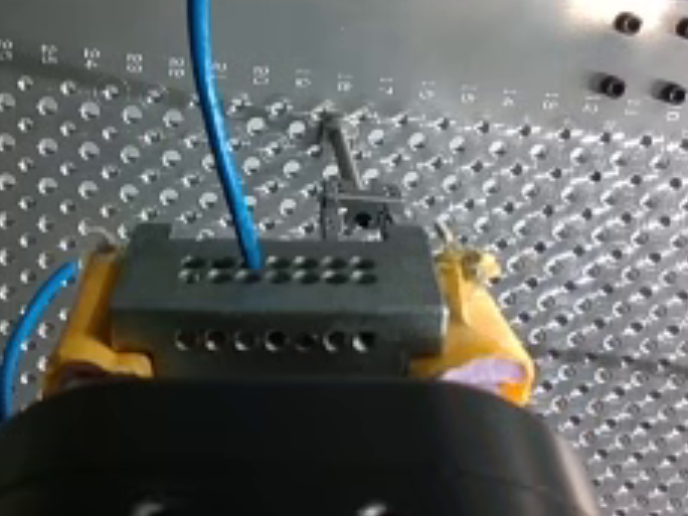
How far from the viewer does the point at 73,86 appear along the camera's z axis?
1.461ft

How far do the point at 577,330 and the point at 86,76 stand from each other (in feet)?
0.973

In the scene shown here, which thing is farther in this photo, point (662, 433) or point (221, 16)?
point (662, 433)

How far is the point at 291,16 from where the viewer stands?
17.29 inches

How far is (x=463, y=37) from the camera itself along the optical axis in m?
0.449

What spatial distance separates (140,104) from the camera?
450mm

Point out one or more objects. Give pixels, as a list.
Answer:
- blue cable [203, 55]
- grey connector [273, 297]

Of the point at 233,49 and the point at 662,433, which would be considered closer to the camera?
the point at 233,49

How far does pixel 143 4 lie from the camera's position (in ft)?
1.418

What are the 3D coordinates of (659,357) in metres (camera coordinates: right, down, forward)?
(0.175, 0.055, 0.523)

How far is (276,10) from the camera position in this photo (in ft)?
1.436

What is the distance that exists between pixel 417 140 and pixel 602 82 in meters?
0.094

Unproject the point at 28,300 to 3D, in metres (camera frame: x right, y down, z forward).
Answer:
(-0.172, 0.023, 0.486)

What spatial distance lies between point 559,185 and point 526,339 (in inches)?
3.57

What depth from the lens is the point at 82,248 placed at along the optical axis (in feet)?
1.563

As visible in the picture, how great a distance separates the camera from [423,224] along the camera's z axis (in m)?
0.487

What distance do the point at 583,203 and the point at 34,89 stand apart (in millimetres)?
288

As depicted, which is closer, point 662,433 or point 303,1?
point 303,1
